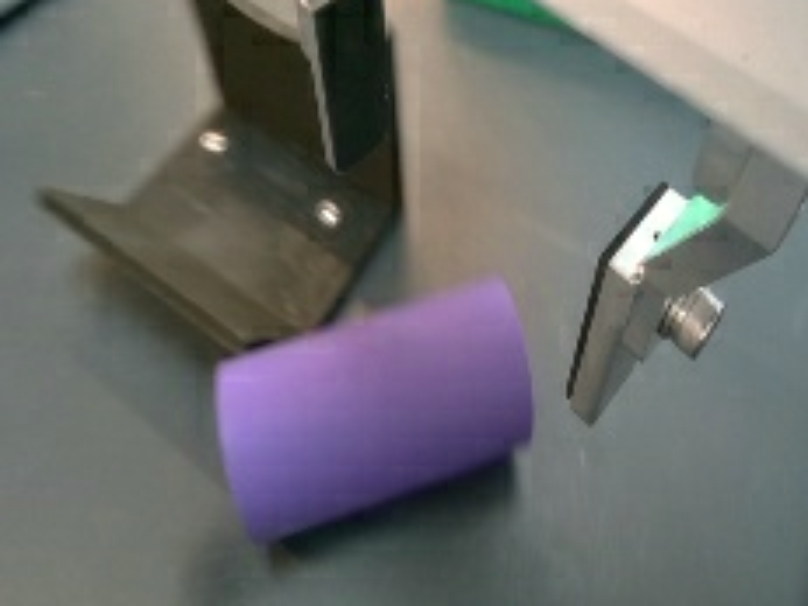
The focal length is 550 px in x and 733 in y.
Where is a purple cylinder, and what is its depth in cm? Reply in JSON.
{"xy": [323, 425], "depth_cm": 17.2}
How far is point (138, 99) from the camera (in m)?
0.314
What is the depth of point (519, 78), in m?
0.317
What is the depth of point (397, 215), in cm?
27.1
